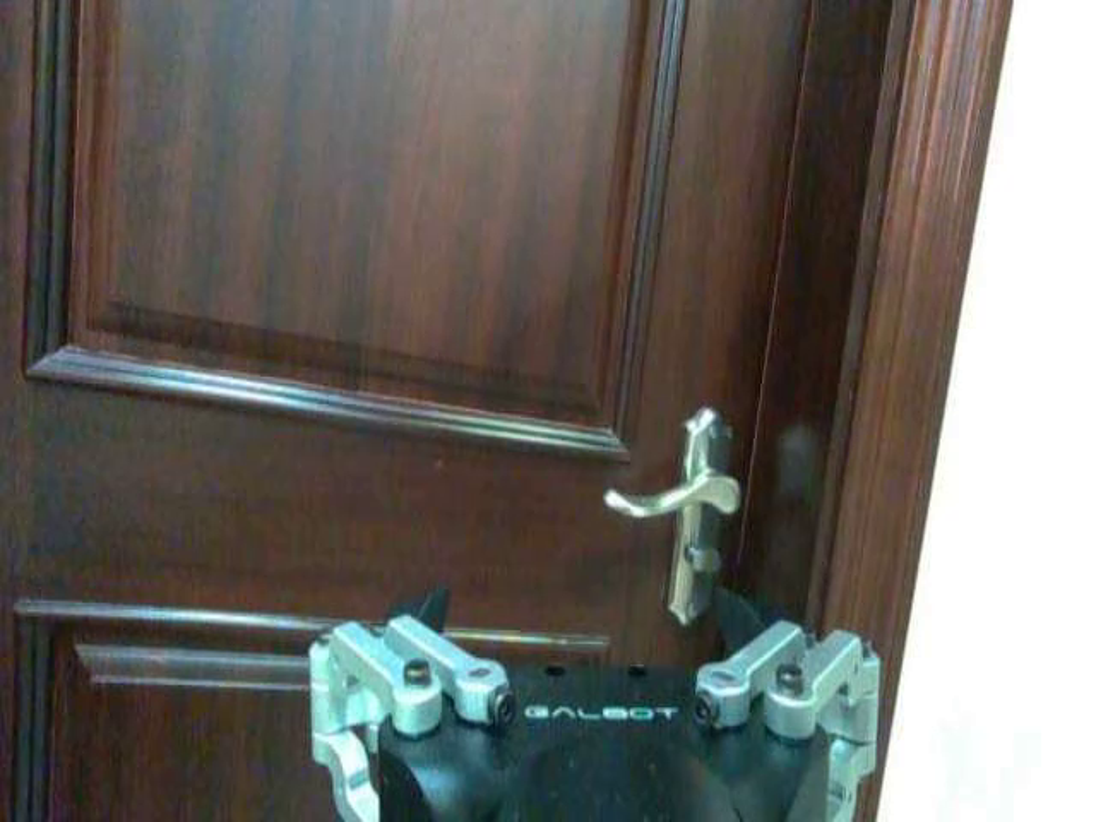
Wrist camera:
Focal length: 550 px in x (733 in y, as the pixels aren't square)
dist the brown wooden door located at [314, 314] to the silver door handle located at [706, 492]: 0.322 meters
